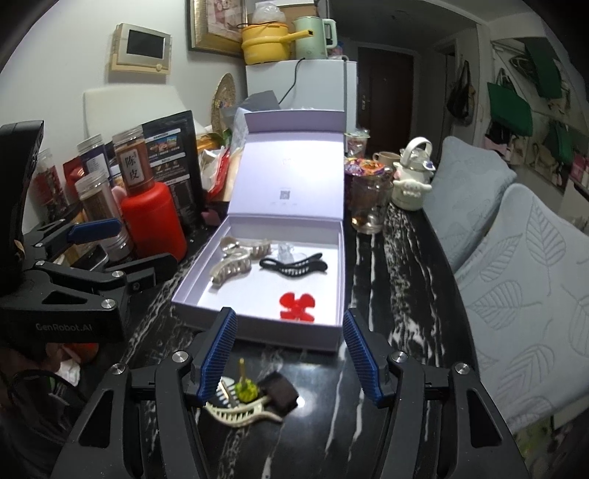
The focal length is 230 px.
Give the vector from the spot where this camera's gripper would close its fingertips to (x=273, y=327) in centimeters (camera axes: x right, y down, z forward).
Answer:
(-2.1, 5.3, 12.7)

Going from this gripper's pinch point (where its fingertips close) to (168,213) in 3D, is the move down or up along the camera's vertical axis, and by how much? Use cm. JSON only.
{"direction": "up", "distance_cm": 10.4}

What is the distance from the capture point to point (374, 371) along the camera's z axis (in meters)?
0.073

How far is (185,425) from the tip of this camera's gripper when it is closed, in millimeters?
90

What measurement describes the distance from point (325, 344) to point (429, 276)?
0.244m

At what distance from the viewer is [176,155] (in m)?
0.394

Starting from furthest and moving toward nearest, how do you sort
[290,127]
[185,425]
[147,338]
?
[290,127]
[147,338]
[185,425]

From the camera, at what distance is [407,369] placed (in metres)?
0.069

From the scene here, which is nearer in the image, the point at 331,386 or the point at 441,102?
the point at 331,386

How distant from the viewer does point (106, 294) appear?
0.083 meters

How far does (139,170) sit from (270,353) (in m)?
0.354

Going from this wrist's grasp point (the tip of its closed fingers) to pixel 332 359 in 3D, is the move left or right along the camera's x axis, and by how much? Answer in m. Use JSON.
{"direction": "right", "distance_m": 0.052}

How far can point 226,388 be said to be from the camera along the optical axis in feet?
0.744

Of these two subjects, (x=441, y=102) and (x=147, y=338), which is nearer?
(x=147, y=338)

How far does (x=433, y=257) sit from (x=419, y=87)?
3.622 meters

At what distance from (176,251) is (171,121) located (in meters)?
0.268

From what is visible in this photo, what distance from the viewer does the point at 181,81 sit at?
21.50 inches

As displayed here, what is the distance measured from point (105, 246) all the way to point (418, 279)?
1.780 ft

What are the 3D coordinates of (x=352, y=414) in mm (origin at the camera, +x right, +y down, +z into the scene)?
(70, 184, 201)

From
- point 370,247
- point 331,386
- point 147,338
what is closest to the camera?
point 331,386

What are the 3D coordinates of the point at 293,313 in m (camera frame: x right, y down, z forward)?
(0.004, 0.082, 0.295)

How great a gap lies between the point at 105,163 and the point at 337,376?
52.4 cm

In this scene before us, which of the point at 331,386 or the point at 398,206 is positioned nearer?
the point at 331,386

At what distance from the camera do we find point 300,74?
77.6cm

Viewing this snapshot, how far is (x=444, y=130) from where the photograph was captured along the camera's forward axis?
2.080 meters

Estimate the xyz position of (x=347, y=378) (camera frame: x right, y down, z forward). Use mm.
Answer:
(69, 154, 238)

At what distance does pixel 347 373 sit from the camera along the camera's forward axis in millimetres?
243
